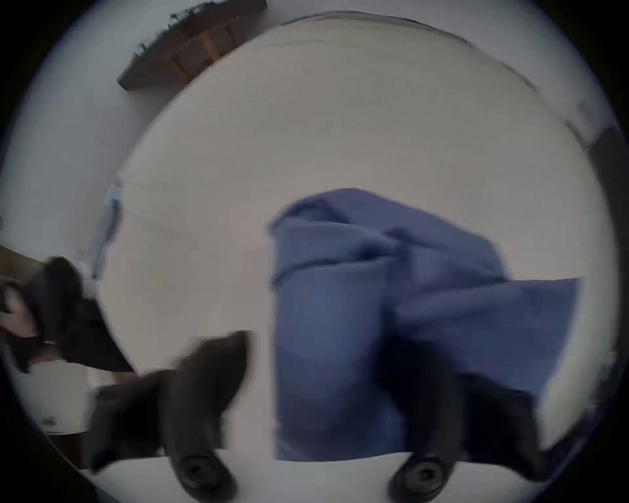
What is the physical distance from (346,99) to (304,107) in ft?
0.165

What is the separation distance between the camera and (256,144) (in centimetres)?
18.8

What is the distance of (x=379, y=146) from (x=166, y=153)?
0.365 meters

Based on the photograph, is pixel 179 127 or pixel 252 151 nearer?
pixel 252 151

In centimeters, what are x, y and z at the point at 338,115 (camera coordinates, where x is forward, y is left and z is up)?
(16.6, -2.6, 14.9)

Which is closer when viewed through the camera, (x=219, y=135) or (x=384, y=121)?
(x=384, y=121)

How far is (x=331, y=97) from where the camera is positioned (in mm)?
173

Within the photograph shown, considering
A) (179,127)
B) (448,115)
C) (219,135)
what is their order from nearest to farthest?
(448,115) → (219,135) → (179,127)

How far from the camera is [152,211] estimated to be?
0.759 feet

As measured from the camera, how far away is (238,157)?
0.634 feet

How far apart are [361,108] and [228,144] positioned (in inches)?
6.66

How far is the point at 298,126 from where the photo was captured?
17.7 centimetres

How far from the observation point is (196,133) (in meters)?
0.226

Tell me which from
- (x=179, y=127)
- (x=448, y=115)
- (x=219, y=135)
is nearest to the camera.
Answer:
(x=448, y=115)

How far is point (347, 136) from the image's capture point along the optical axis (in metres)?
0.164

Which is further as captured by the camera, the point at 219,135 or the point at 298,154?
the point at 219,135

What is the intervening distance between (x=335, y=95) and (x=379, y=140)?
0.294ft

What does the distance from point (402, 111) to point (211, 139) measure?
25.5 cm

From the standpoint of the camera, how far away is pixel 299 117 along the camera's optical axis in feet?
0.583

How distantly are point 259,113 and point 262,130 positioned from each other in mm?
37

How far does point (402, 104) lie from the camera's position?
0.501 ft

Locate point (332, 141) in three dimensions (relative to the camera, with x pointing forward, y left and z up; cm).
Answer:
(16.7, -1.8, 11.2)

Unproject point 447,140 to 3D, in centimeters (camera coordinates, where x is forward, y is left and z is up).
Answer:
(14.0, -14.0, 11.7)
